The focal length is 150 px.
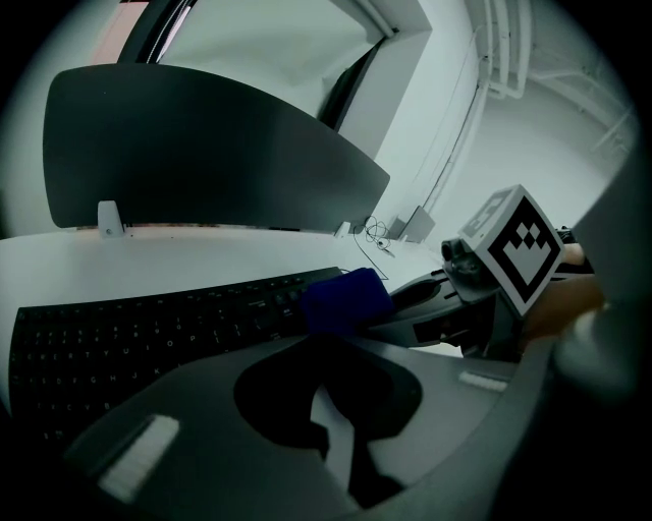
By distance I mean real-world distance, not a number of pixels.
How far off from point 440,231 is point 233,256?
1.645 m

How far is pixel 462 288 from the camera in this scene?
0.099 meters

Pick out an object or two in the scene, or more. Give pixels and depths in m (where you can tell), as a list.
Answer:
- keyboard [133,332]
- cloth [345,299]: 0.142 m

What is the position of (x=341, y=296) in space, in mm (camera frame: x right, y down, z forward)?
(17, 36, 143)

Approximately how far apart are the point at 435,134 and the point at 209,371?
1197 mm

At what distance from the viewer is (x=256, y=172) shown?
0.781ft

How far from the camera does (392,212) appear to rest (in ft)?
2.790

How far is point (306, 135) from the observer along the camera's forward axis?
24.1 cm

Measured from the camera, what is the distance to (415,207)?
107.8 centimetres

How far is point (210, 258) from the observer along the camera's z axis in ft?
0.668

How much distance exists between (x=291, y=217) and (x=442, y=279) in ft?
1.036

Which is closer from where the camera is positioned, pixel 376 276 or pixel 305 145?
pixel 376 276

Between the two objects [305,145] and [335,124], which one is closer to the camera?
[305,145]

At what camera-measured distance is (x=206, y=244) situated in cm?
22.2

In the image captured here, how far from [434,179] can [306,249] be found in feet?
4.361

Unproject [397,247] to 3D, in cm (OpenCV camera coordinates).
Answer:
(38.6, -5.9, 75.6)

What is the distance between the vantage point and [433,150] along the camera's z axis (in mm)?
728

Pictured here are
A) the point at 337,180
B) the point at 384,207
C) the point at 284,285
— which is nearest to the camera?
the point at 284,285
